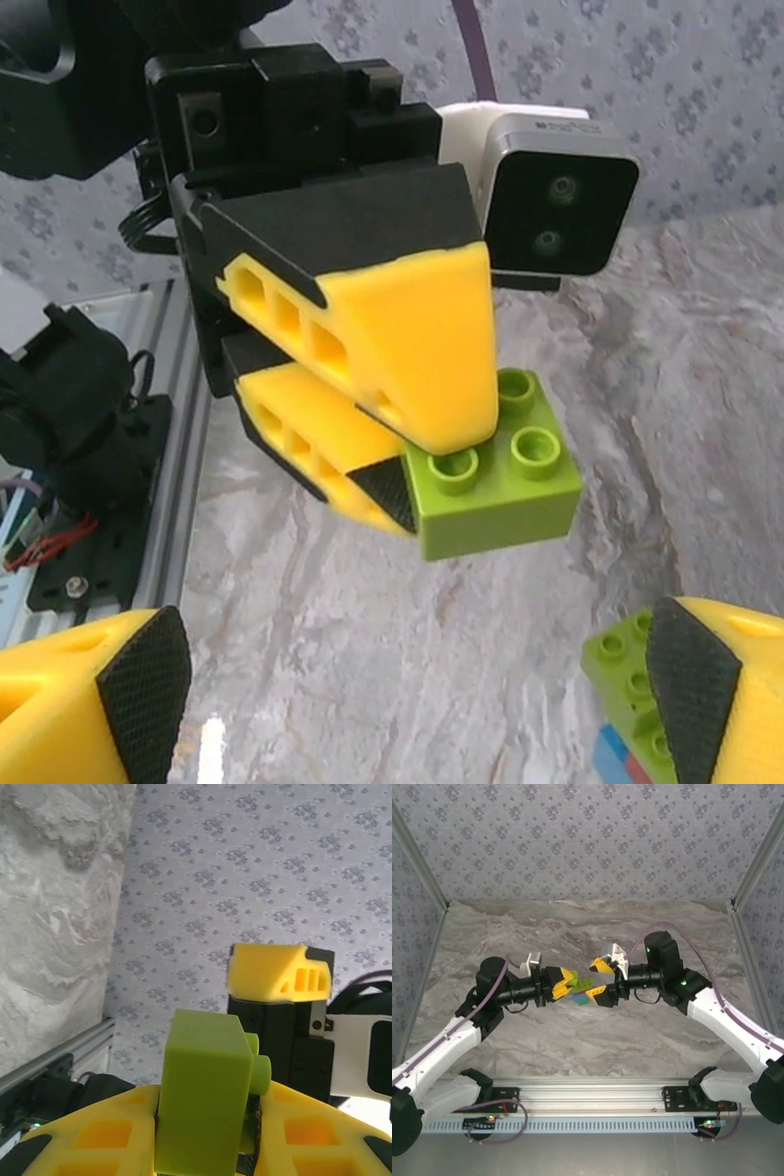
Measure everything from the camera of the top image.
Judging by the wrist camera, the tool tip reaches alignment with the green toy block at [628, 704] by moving down.
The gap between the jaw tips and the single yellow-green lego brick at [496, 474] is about 0.040 metres.
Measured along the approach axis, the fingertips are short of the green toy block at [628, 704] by 0.086 metres.
